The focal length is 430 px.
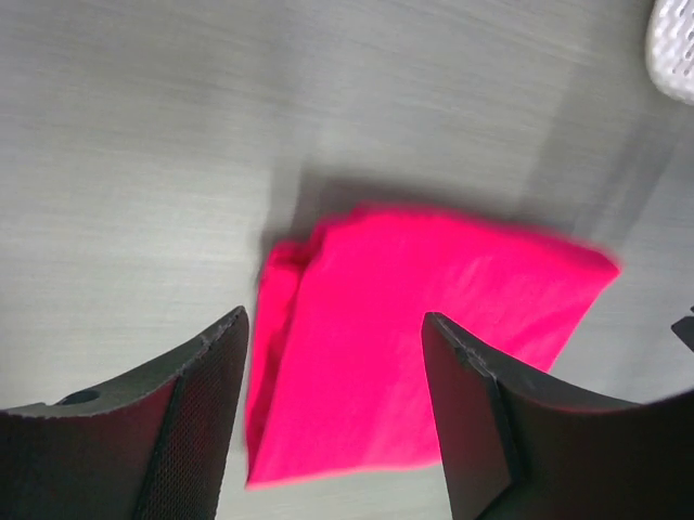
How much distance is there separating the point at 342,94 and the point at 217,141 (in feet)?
0.240

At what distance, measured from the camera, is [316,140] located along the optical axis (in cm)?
24.3

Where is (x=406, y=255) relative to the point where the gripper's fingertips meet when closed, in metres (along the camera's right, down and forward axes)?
(0.039, -0.023, 0.113)

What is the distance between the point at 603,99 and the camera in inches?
11.73

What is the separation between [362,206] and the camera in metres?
0.273

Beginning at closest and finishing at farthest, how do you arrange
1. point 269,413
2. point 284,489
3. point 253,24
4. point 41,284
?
point 253,24 < point 41,284 < point 269,413 < point 284,489

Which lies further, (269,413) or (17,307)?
(269,413)

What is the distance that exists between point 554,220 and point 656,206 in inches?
4.45

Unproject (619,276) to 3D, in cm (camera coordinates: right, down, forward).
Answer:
(25.7, 1.4, 39.8)

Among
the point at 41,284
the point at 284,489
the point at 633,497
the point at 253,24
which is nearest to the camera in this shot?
the point at 633,497

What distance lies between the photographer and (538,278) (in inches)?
11.68

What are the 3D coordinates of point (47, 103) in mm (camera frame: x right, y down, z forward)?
(-138, -73, 193)

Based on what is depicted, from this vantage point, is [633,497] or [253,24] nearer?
[633,497]

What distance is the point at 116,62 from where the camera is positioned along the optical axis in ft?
0.641

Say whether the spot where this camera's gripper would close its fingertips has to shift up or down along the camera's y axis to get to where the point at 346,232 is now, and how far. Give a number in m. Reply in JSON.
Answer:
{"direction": "up", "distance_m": 0.035}

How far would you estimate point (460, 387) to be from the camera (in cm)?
10.1

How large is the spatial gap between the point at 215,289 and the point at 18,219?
0.106 meters

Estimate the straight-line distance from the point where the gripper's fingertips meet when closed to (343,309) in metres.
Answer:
0.119

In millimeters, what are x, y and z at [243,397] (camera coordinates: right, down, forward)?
(-77, 99, 312)

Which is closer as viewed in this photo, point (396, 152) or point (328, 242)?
point (328, 242)

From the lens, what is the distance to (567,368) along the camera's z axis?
44.1 cm

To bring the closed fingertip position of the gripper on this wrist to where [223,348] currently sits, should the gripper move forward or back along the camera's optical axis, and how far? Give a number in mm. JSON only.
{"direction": "back", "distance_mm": 37}

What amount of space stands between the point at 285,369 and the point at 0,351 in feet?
0.530

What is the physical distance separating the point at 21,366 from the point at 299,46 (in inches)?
9.48

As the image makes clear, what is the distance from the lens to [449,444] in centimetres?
11.1

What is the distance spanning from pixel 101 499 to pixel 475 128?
273 mm

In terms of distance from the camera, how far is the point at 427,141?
26.7 centimetres
